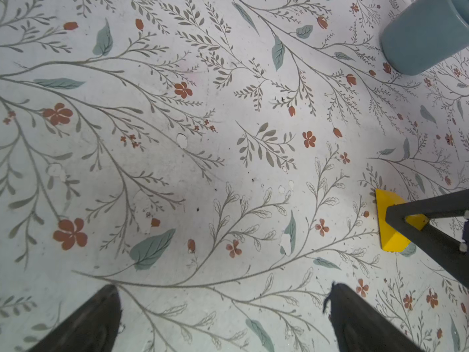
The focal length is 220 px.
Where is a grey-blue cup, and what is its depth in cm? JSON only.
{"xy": [444, 21], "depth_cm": 23.6}
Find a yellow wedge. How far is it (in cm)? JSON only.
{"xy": [395, 243], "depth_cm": 22.0}
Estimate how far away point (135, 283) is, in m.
0.146
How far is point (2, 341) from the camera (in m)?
0.120
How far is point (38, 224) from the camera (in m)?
0.136
